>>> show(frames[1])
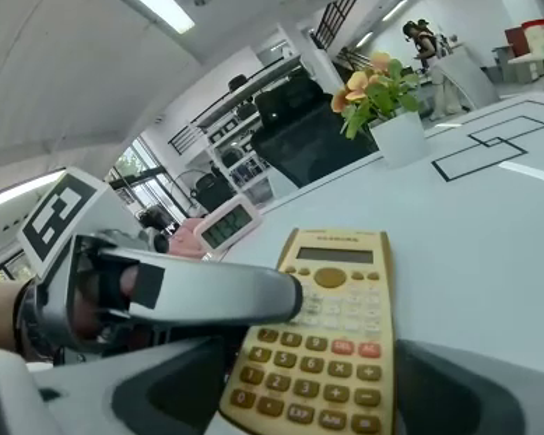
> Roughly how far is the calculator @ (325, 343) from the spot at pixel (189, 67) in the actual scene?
Estimated: 4.12 meters.
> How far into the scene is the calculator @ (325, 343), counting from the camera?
The camera is 0.08 meters from the calculator @ (325, 343).
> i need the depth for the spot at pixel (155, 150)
The camera is 5.15 meters from the spot at pixel (155, 150).
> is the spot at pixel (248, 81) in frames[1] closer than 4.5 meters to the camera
Yes
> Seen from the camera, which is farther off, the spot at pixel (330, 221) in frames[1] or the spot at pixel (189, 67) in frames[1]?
I think the spot at pixel (189, 67) in frames[1].
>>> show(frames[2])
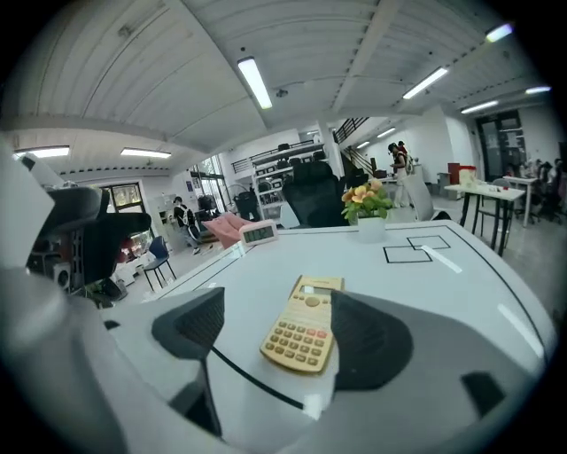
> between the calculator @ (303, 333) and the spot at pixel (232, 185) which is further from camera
The spot at pixel (232, 185), I'd say.
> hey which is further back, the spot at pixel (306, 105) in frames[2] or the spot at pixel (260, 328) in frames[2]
Probably the spot at pixel (306, 105) in frames[2].
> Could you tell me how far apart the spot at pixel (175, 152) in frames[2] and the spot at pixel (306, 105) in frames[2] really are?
Looks like 3.63 meters.
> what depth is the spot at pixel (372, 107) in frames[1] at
Looks like 0.23 meters.
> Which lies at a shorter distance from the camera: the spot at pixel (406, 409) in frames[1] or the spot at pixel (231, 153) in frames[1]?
Should be the spot at pixel (406, 409) in frames[1].
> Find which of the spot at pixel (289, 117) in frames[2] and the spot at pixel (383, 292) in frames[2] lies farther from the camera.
It's the spot at pixel (289, 117) in frames[2].
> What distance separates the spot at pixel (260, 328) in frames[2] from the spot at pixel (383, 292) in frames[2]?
I'd say 0.19 meters.
